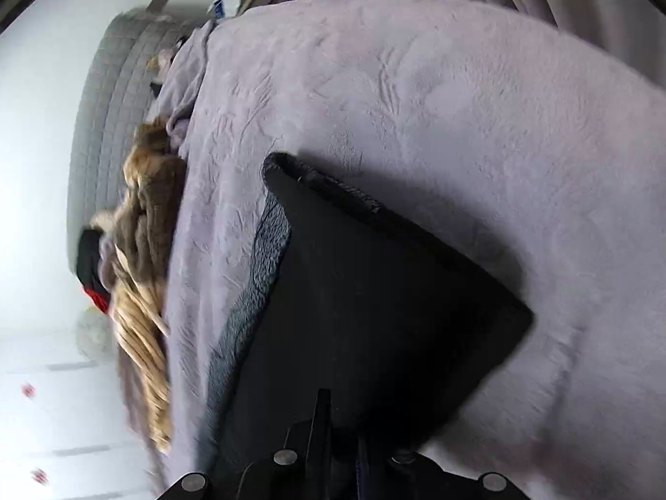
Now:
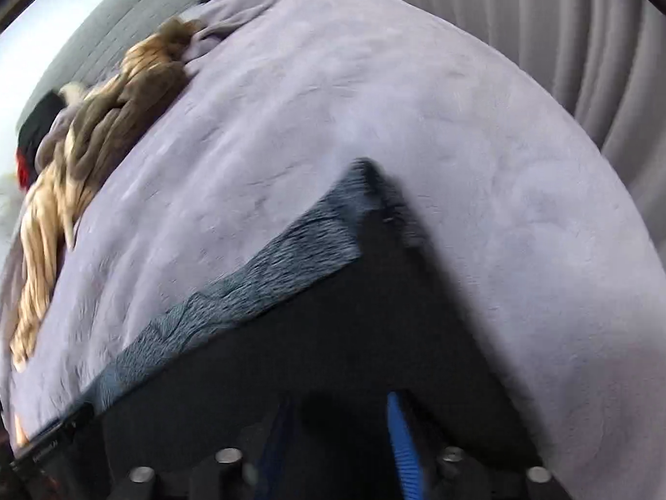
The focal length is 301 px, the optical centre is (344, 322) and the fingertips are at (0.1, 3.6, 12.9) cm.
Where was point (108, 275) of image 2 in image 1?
[195, 336]
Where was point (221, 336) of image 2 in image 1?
[253, 333]
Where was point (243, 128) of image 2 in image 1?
[226, 179]
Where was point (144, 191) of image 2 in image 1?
[190, 262]
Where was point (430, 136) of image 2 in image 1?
[324, 101]
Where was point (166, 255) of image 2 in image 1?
[220, 298]
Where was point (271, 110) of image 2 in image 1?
[234, 155]
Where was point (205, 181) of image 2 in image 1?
[220, 231]
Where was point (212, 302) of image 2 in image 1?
[238, 311]
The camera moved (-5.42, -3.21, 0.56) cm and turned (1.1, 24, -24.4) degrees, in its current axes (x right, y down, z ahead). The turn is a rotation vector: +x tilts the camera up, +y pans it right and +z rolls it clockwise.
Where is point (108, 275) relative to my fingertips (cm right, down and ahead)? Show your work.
Same point in image 1: (195, 336)
Lens distortion: too large to triangulate
Depth by eye ≈ 21.2 cm
Right of the camera ≈ -21.9 cm
Down from the camera ≈ -4.4 cm
From the fingertips = (right, down, depth) - fingertips = (-21.9, -4.4, 21.2) - (0.1, 3.6, 12.9) = (-22.0, -8.0, 8.3) cm
Between the fingers? no
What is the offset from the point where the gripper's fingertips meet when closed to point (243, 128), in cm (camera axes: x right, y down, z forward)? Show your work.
Same point in image 1: (226, 179)
Lens distortion: too large to triangulate
Depth by eye ≈ 17.5 cm
Right of the camera ≈ -7.3 cm
Down from the camera ≈ -14.0 cm
From the fingertips = (right, down, depth) - fingertips = (-7.3, -14.0, 17.5) - (0.1, 3.6, 12.9) = (-7.4, -17.6, 4.6) cm
Between the fingers? no
